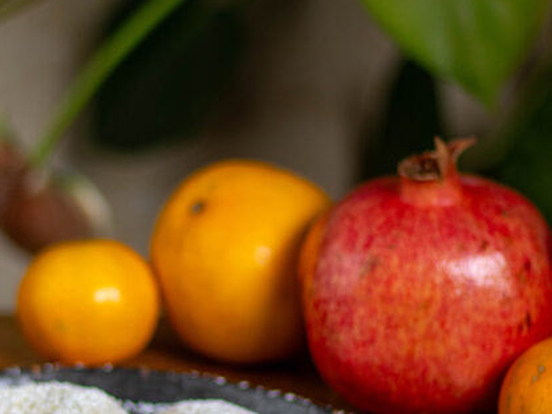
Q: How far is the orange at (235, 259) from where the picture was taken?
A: Looks like 32 inches.
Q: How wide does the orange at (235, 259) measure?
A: About 3 inches.
